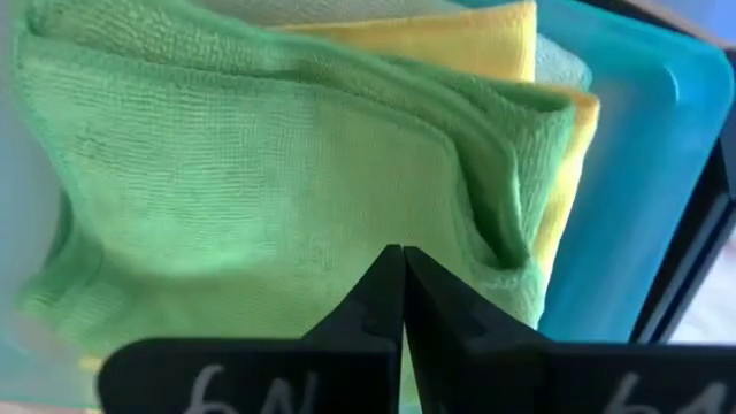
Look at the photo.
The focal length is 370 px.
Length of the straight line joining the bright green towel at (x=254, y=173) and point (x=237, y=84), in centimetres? approx. 3.5 cm
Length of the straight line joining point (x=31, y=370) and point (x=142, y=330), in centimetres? approx. 7.4 cm
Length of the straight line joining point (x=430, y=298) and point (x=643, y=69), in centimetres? approx. 17.8 cm
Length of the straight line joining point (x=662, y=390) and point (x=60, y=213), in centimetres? approx. 23.0 cm
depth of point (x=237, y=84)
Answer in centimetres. approx. 14.1 cm
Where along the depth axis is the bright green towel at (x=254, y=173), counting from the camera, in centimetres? approx. 15.6 cm
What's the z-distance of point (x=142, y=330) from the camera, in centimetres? approx. 18.4 cm
